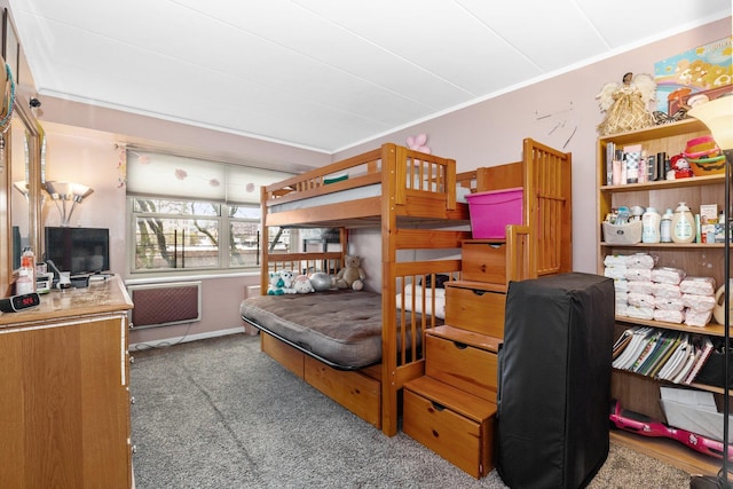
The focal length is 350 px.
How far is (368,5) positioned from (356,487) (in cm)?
245

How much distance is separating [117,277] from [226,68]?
171 cm

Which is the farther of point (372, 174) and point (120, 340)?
point (372, 174)

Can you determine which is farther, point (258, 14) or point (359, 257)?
point (359, 257)

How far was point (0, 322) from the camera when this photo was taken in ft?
3.73

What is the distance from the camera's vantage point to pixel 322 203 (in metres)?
2.77

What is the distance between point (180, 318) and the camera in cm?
377

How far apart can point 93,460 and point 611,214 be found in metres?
2.88

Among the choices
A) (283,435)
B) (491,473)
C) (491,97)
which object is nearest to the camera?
(491,473)

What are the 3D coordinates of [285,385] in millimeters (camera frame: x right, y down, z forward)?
(-643, 1122, 2752)

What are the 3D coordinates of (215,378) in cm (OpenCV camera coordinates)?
(-125, 112, 288)

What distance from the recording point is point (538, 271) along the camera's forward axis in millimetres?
2148

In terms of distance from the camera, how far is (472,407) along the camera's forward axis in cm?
176

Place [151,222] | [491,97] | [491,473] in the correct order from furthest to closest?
1. [151,222]
2. [491,97]
3. [491,473]

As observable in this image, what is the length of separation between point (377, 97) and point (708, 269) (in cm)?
261

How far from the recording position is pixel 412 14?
195 centimetres

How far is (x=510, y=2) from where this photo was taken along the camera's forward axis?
6.10 feet

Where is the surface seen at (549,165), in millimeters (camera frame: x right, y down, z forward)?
(1210, -523, 2289)

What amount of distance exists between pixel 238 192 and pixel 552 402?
403 cm

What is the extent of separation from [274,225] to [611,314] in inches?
111

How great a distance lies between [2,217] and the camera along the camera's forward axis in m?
1.46

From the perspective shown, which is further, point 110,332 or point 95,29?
point 95,29

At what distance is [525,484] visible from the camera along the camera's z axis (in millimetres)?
1519
